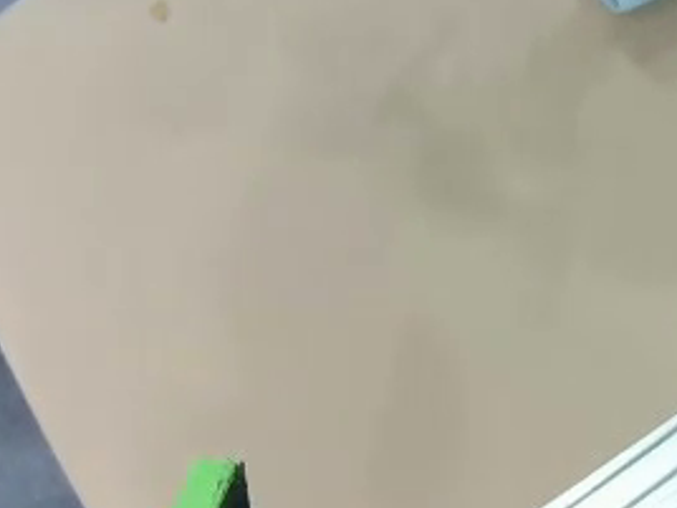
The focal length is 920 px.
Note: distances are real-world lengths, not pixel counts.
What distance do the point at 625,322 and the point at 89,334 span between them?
412 millimetres

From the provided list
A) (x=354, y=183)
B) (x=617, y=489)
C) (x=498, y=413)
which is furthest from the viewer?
(x=617, y=489)

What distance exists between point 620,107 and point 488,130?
3.96 inches

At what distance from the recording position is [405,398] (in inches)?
25.78

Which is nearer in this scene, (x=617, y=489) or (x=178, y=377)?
(x=178, y=377)

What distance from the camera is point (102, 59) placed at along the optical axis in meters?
0.754

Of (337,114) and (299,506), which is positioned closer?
(299,506)

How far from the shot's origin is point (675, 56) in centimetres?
65.2

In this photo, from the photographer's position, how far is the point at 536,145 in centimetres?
66.4

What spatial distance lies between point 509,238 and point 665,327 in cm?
13.1

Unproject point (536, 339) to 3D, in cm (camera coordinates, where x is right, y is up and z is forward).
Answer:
(14.0, -6.2, 64.1)

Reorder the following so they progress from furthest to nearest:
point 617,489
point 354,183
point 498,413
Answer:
point 617,489, point 354,183, point 498,413

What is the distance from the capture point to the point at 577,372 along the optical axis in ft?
2.070

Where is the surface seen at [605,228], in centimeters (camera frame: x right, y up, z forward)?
(19.2, 1.8, 64.4)

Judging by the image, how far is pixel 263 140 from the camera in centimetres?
71.0

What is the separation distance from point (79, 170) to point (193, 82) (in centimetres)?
11.9

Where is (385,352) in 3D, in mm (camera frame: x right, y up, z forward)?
(33, -71, 663)

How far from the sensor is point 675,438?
2.408 ft

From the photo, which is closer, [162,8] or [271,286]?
[271,286]

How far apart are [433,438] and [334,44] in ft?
1.022

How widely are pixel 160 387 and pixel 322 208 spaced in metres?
0.185

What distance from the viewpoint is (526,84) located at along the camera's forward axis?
67.3 centimetres

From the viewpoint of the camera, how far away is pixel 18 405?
1.705 m
